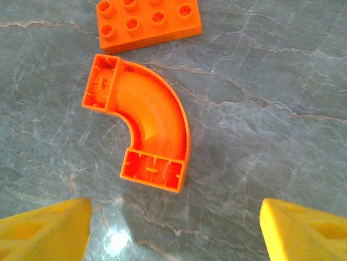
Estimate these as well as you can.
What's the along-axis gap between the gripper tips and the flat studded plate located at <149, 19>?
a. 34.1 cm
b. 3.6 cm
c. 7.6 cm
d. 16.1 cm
c. 7.6 cm

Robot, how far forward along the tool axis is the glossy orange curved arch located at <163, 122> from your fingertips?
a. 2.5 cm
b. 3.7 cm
b. 3.7 cm

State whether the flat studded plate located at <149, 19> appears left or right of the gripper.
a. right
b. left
b. left

